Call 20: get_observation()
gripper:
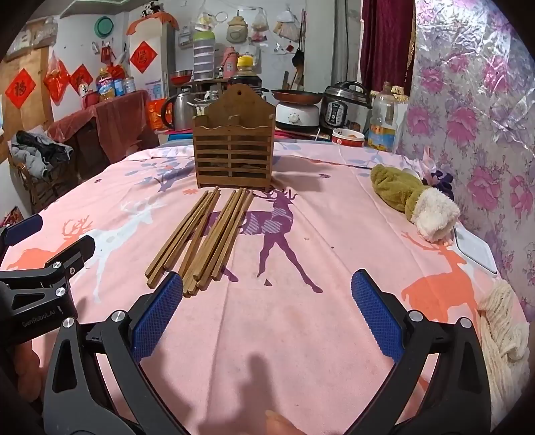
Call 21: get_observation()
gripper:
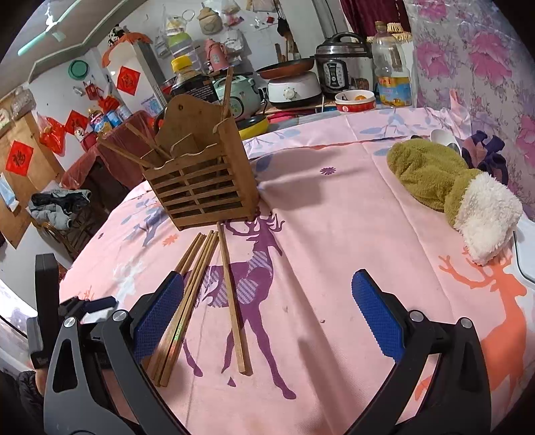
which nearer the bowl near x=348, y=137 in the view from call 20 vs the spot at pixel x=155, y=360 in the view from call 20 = the spot at pixel x=155, y=360 in the view from call 20
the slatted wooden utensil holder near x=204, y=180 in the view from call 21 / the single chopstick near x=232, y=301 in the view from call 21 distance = 6.2in
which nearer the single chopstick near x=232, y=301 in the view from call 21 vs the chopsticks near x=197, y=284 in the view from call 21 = the single chopstick
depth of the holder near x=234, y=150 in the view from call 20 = 13.5in
